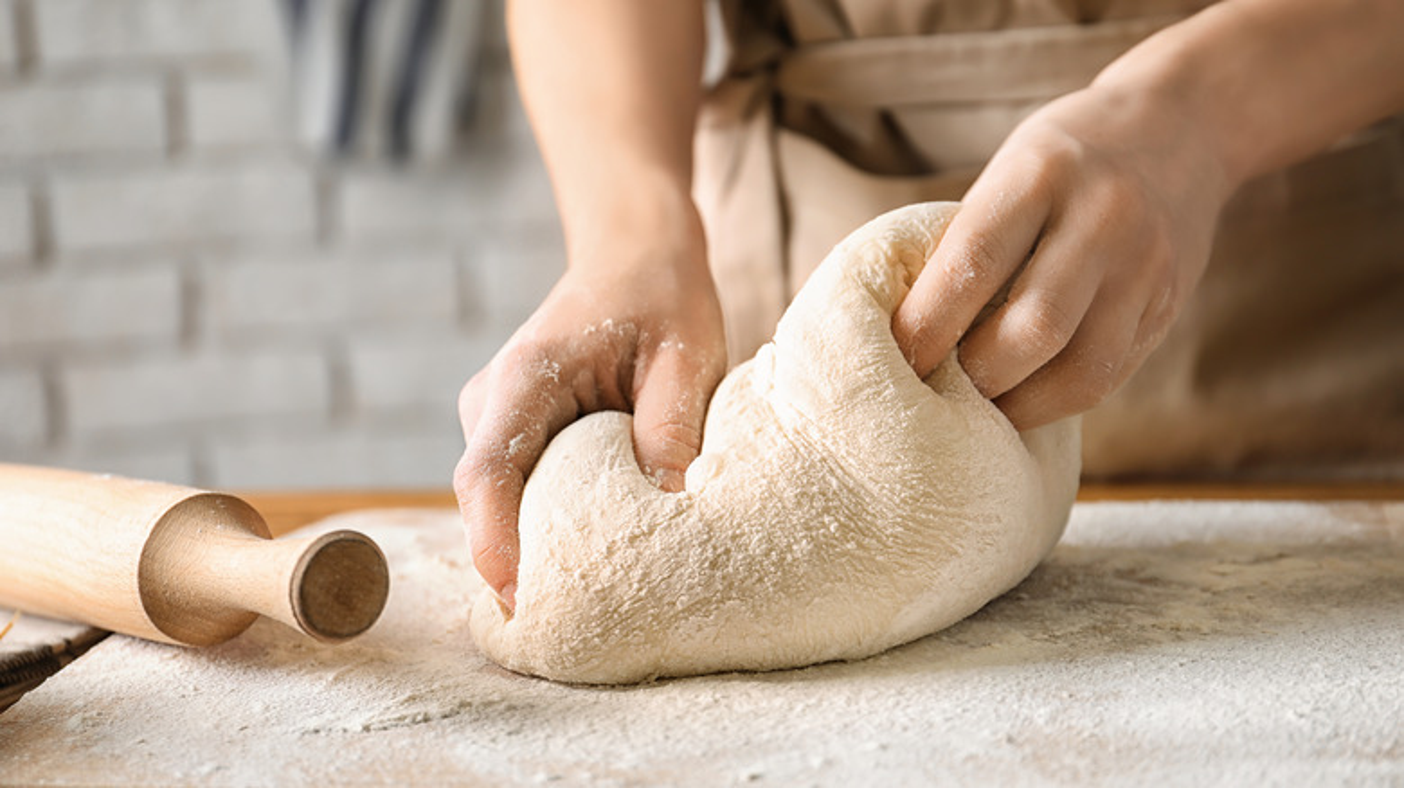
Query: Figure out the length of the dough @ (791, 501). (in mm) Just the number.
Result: 215
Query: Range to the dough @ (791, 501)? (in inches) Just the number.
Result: 24.0
